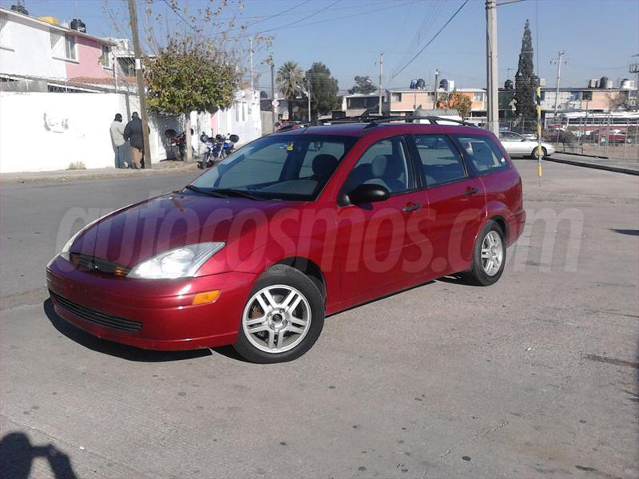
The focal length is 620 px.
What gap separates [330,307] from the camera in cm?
476

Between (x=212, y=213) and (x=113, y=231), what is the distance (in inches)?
29.9

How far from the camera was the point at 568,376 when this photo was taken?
4285mm

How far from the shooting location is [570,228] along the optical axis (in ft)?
33.5

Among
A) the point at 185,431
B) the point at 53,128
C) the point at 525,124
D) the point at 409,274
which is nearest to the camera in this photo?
the point at 185,431

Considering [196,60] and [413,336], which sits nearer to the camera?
[413,336]

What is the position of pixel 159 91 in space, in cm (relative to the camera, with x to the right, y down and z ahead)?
(-610, -565, 2361)

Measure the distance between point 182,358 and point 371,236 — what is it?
171 cm

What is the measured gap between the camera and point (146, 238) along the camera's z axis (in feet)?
14.1

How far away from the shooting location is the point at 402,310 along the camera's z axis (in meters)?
5.62

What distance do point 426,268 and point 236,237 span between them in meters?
2.12

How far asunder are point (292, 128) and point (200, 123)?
84.7ft

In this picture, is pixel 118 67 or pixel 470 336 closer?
pixel 470 336

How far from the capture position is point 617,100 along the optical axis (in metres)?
79.2

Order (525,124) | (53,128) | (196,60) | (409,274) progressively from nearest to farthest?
(409,274)
(53,128)
(196,60)
(525,124)

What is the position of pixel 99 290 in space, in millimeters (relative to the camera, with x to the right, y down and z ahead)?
(-1461, 337, 4113)

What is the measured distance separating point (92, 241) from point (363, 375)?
2.19 metres

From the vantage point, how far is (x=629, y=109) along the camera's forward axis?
6762 cm

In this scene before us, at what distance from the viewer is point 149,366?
434 centimetres

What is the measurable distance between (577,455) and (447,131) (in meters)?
3.60

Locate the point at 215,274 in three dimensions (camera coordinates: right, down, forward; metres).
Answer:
(-0.67, 0.22, 4.01)

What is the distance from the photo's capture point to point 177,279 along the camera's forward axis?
397cm

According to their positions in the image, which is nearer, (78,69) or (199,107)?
(199,107)
